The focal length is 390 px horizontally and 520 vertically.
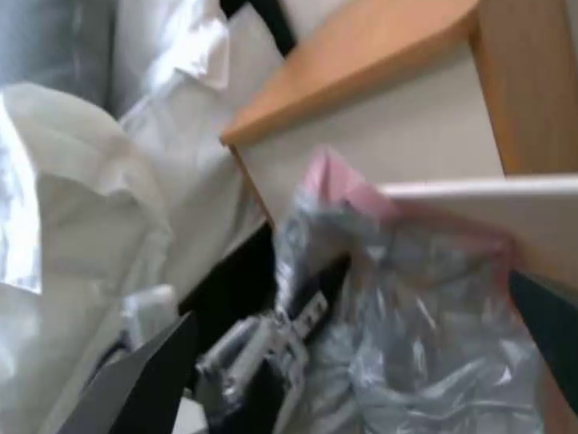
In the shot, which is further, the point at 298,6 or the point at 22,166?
the point at 298,6

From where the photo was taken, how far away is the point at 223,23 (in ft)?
2.482

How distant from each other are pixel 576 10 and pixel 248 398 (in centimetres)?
61.7

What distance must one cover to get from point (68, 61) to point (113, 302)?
322 mm

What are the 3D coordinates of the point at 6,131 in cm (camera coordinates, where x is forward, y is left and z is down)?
(41.4, 27.8, -6.2)

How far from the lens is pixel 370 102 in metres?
0.413

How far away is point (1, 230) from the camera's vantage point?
1.388ft

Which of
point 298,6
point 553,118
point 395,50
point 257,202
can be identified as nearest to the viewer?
point 395,50

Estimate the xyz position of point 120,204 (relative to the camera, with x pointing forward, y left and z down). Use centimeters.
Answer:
(50.2, 20.6, -1.0)

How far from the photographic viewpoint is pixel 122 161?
507 millimetres

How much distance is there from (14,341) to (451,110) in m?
0.496

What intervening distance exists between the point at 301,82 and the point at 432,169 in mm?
188

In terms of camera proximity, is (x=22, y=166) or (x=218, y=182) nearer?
(x=22, y=166)

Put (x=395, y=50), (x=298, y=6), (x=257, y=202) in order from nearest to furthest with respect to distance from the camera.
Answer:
1. (x=395, y=50)
2. (x=257, y=202)
3. (x=298, y=6)

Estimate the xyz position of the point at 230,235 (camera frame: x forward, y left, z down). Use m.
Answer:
(0.670, 0.097, 0.024)

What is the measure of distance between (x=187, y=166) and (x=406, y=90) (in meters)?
0.378

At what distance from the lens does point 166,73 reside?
690 mm

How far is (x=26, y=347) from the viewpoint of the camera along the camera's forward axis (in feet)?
1.484

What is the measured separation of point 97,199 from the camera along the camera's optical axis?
48.0 centimetres

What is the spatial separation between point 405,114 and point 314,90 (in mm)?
104

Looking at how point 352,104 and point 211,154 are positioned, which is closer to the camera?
point 352,104

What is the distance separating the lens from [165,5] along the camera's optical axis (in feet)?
2.356

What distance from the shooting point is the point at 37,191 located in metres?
0.412
